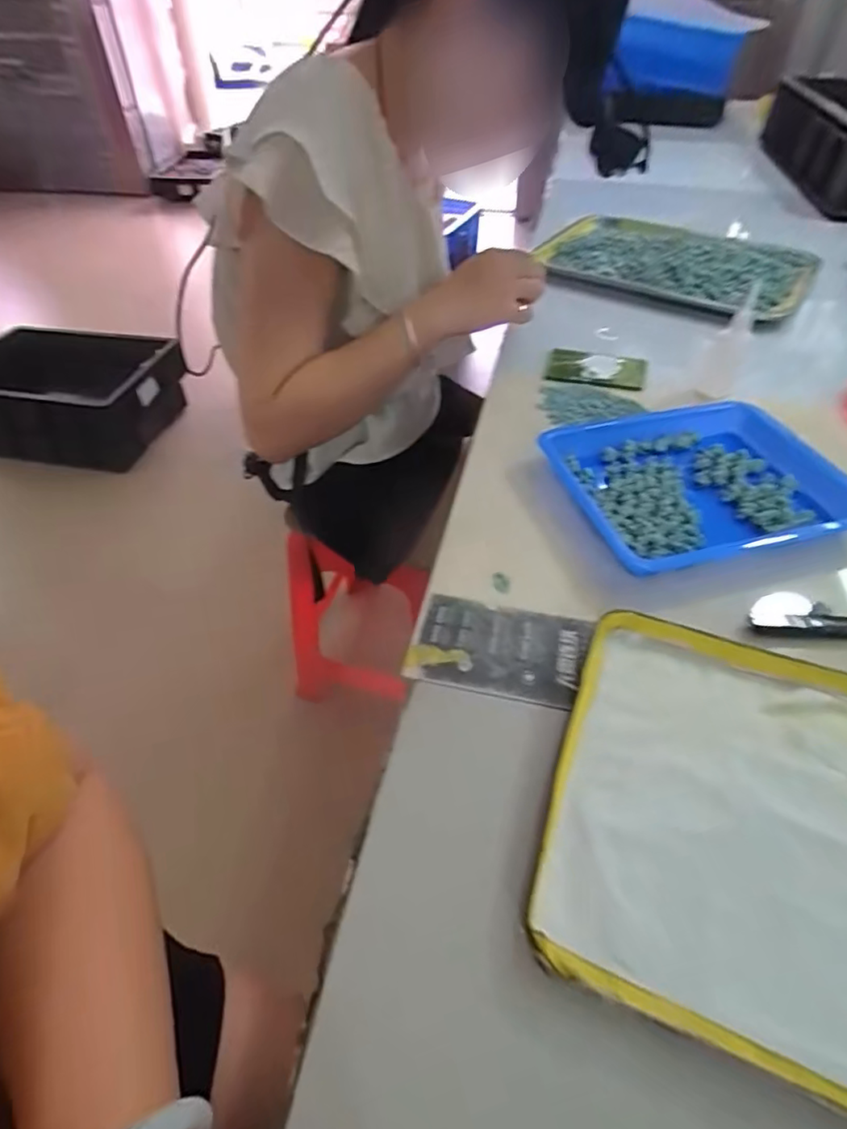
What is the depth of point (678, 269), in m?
0.789
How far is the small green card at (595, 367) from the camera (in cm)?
60.1
